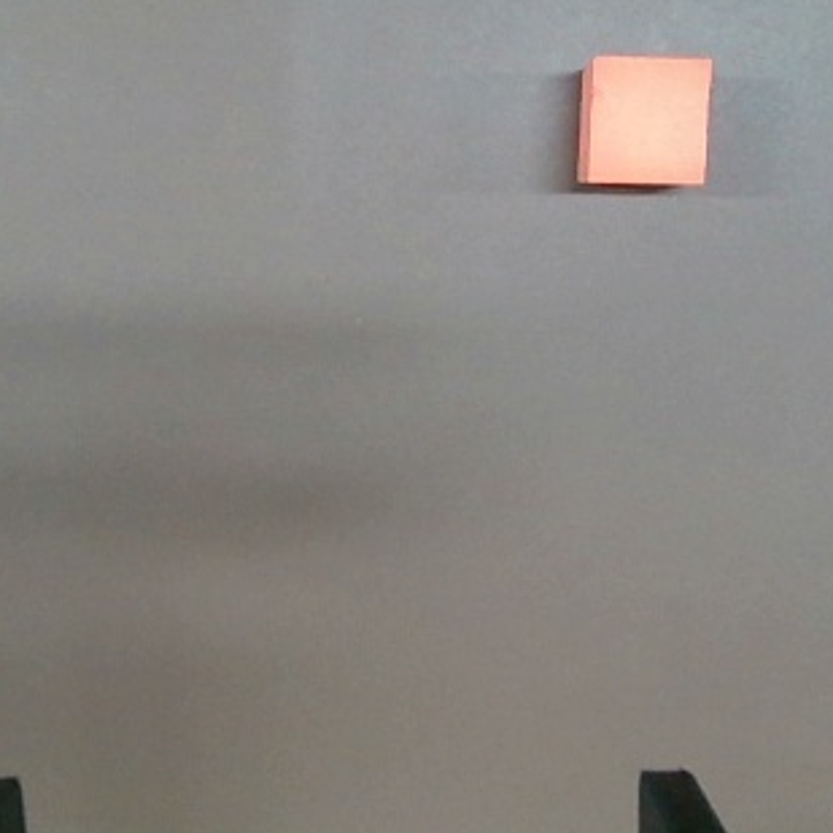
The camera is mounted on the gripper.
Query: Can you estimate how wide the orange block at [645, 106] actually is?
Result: ~0.064 meters
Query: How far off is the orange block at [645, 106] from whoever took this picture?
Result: ~0.534 meters
